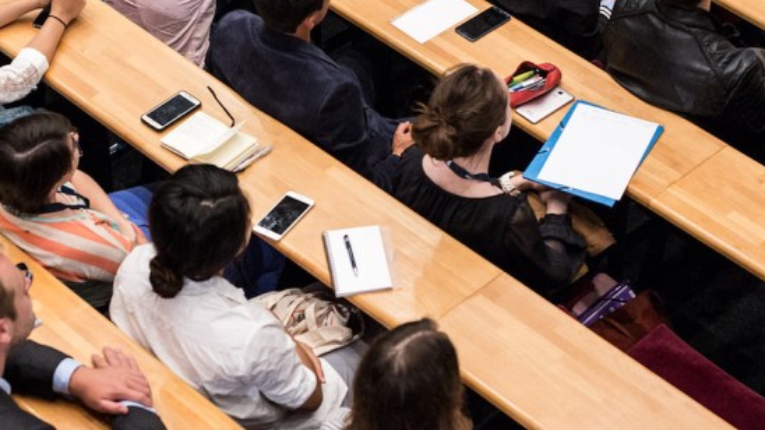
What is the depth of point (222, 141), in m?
5.070
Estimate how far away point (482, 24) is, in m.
5.598
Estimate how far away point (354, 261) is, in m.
4.711
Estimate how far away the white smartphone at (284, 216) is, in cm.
486.7
